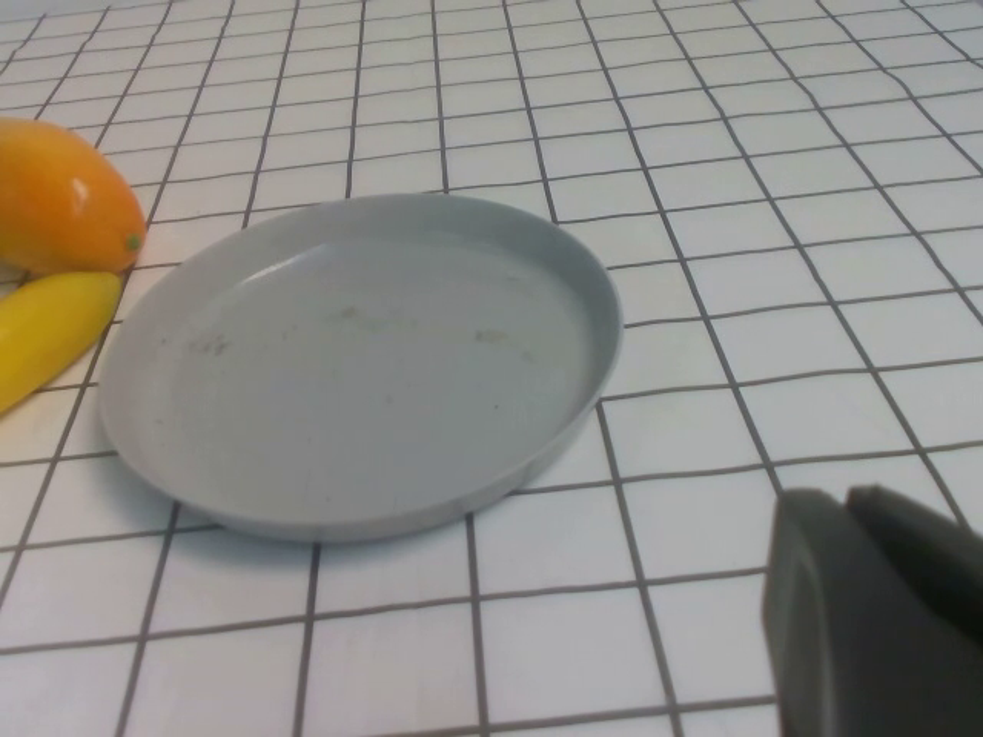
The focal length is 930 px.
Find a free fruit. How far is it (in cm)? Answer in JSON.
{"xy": [62, 191], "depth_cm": 38.4}
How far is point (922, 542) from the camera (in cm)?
9.9
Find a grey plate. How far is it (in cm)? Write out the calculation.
Position in the image: (361, 361)
Edges: (100, 416), (623, 323)
Span in pixels = √((623 - 100)² + (416 - 323)²) = 531 px
True span ≈ 19.0 cm
Distance from the camera = focal length · true span / span in pixels = 930 · 19.0 / 531 = 33.3 cm
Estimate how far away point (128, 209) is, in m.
0.40
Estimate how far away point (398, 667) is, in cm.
26.3
